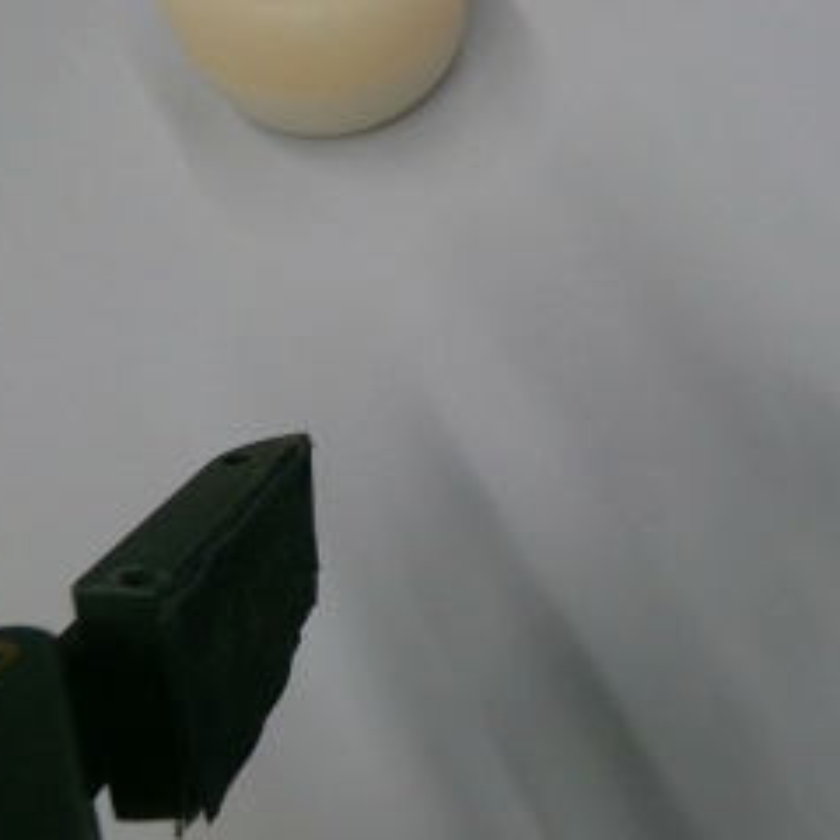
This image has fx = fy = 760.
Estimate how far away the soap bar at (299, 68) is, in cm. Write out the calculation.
Real size ~ 5.2 cm
Edges: (197, 68), (446, 68)
Apparent size = 446 - 197 = 249 px
Depth = focal length * real size / apparent size = 760 * 5.2 / 249 = 15.9 cm
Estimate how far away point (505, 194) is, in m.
0.170
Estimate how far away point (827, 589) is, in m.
0.142
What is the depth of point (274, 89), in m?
0.155
